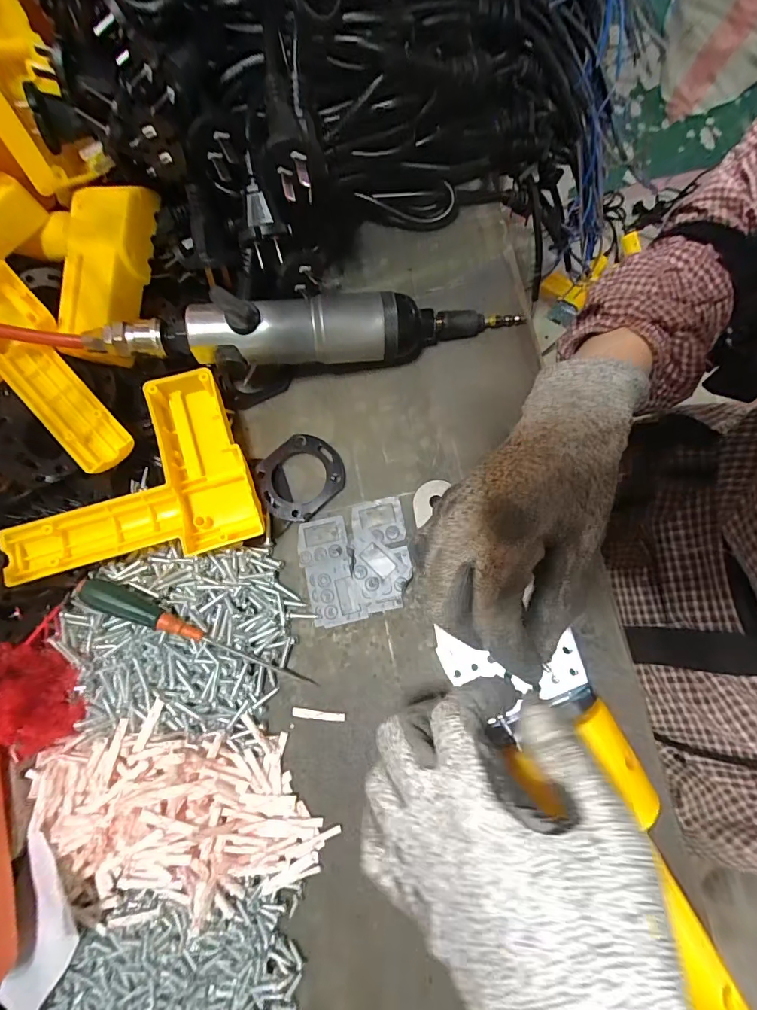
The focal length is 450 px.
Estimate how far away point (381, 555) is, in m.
0.284
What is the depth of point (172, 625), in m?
0.267
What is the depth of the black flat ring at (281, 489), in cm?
30.0
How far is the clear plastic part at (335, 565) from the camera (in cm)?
29.1
